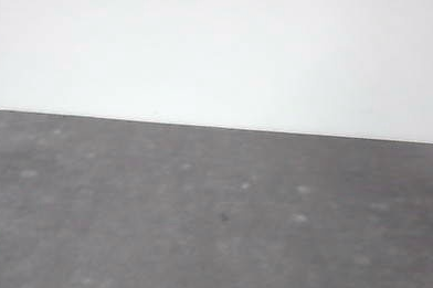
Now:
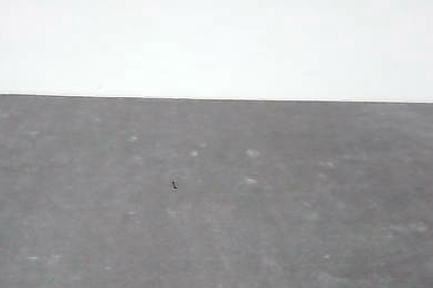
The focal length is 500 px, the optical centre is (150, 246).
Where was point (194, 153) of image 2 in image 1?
[246, 186]
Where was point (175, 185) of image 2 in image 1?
[225, 218]
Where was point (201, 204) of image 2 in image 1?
[250, 239]
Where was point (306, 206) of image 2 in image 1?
[356, 249]
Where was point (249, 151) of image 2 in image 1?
[300, 187]
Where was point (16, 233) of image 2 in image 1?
[71, 254]
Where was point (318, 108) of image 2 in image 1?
[373, 147]
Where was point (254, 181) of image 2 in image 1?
[305, 219]
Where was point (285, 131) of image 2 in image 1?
[338, 169]
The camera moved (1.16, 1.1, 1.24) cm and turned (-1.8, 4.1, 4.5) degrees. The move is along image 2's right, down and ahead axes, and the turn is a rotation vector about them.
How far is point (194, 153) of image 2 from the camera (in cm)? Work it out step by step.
Same point in image 1: (246, 186)
Lens distortion: small
Without the rotation = (246, 186) rotated by (1.8, -4.1, -4.5) degrees = (204, 165)
Shift in y = 165 - 153 = 12 px
Pixels from centre = 165 - 246 = -81 px
Depth = (focal length * move down - pixels from centre * move ahead) / shift = (500 * 1.1 - (-81) * 1.24) / 12 = (550 - (-100.44)) / 12 = 650.44 / 12 = 54.2 cm
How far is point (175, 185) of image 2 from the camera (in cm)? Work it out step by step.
Same point in image 1: (225, 218)
Lens distortion: small
Without the rotation = (225, 218) rotated by (1.8, -4.1, -4.5) degrees = (186, 198)
Shift in y = 198 - 185 = 13 px
Pixels from centre = 198 - 246 = -48 px
Depth = (focal length * move down - pixels from centre * move ahead) / shift = (500 * 1.1 - (-48) * 1.24) / 13 = (550 - (-59.52)) / 13 = 609.52 / 13 = 46.9 cm
